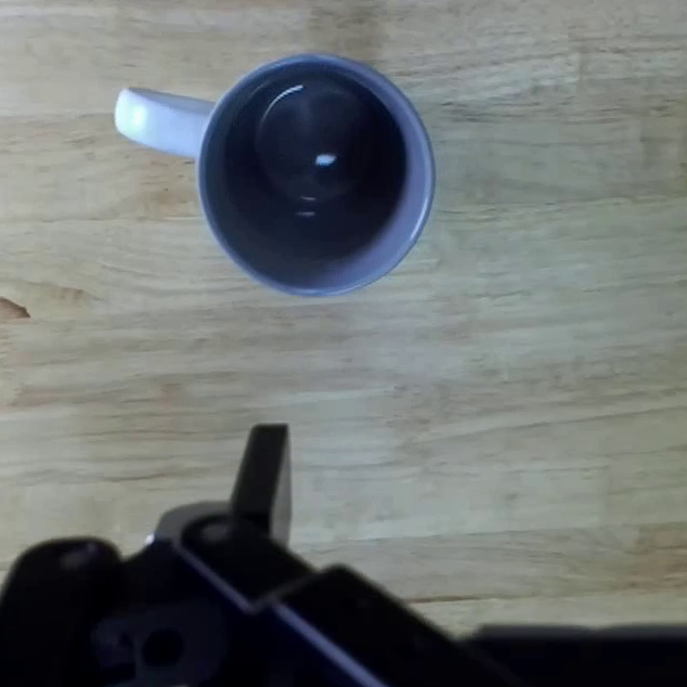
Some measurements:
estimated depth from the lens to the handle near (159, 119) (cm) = 29
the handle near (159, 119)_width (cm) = 2
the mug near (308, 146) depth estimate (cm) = 40
